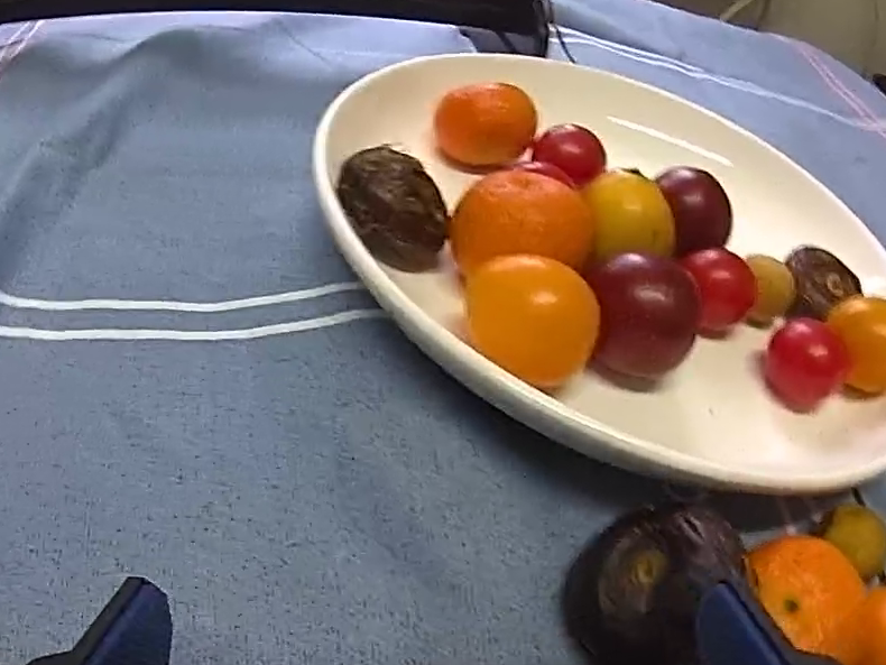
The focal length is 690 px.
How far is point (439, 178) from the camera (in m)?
0.268
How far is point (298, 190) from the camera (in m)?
0.255
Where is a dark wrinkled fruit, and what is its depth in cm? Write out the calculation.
Position in the image: (395, 205)
Edge pixels: (358, 152), (434, 264)
Size in pixels = sqrt((434 - 358)^2 + (264 - 152)^2) = 135 px
Physical size: about 4.3 cm
Distance from the camera = focal length * physical size / size in pixels = 690 * 4.3 / 135 = 22.0 cm
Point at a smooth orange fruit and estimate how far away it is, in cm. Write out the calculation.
Position in the image: (532, 312)
Edge pixels: (466, 278), (591, 349)
Size in pixels = sqrt((591 - 466)^2 + (349 - 278)^2) = 144 px
Physical size: about 3.9 cm
Distance from the camera = focal length * physical size / size in pixels = 690 * 3.9 / 144 = 18.7 cm
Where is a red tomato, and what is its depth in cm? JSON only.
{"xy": [806, 357], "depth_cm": 20.8}
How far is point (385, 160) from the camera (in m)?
0.209
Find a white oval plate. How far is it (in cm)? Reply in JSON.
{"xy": [707, 423], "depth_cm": 20.8}
